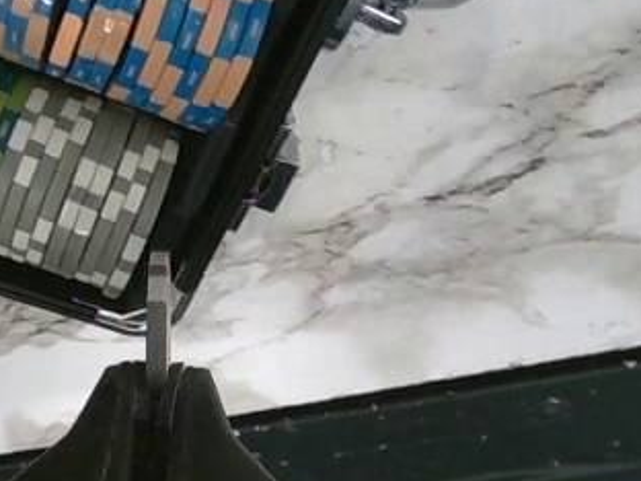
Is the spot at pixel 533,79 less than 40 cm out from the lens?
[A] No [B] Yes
B

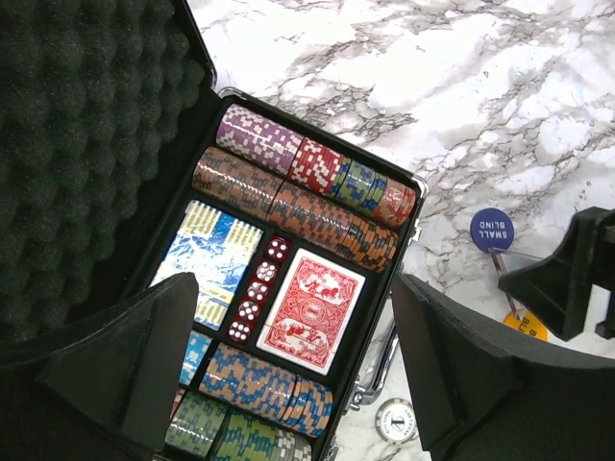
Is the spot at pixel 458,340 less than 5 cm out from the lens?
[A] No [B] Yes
A

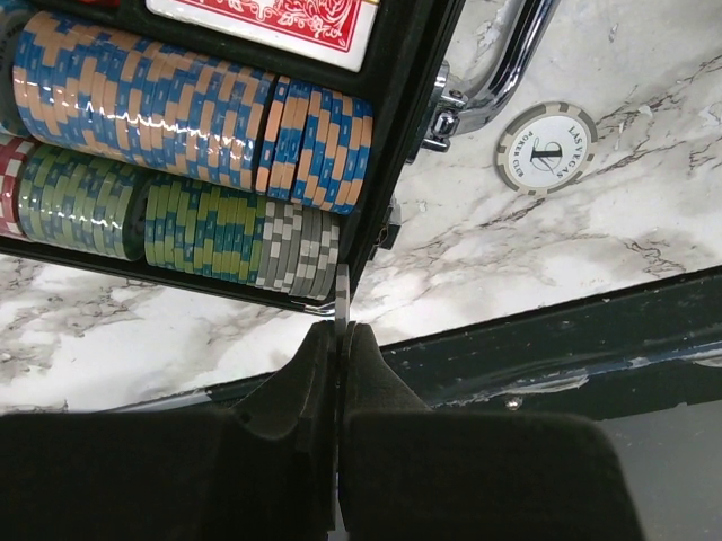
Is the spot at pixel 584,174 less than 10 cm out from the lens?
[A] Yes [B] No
B

